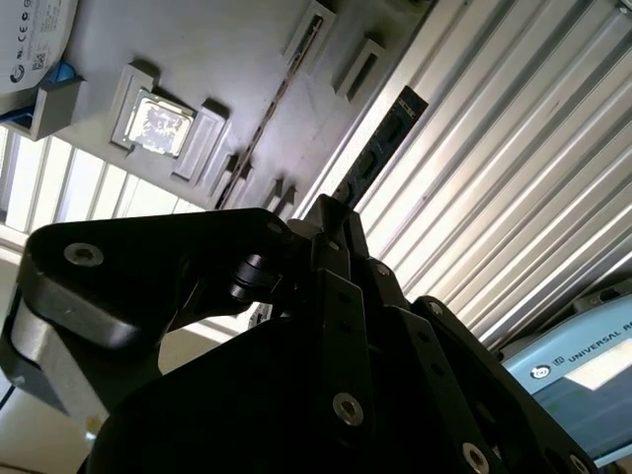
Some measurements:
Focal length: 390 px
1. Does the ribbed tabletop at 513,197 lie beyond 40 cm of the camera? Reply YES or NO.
NO.
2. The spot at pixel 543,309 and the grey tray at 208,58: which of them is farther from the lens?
The spot at pixel 543,309.
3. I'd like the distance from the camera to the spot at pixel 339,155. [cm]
27.3 cm.
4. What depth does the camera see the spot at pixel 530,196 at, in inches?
11.4 in.
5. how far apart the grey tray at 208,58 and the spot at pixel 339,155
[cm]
10.3 cm.
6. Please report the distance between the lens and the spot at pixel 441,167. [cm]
27.9 cm.
